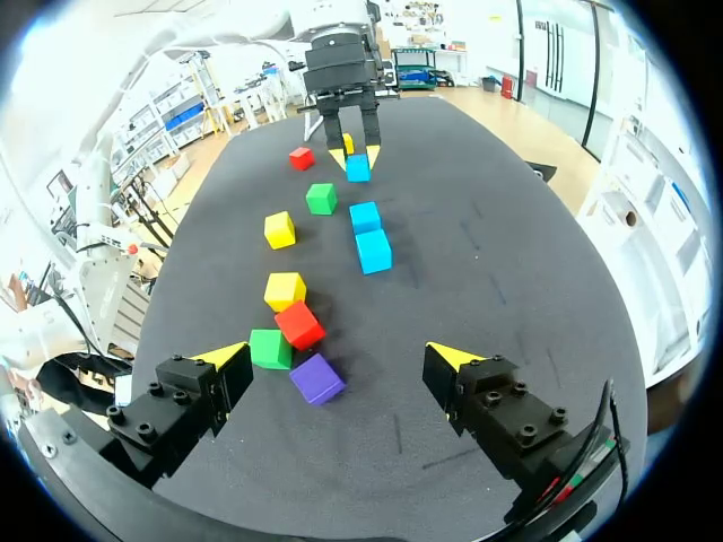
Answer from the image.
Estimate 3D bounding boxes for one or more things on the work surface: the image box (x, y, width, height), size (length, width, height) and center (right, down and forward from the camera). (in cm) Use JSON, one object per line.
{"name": "red cube", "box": [275, 300, 50, 50], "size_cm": [3.2, 3.0, 3.0], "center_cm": [-5.2, 5.2, 20.5]}

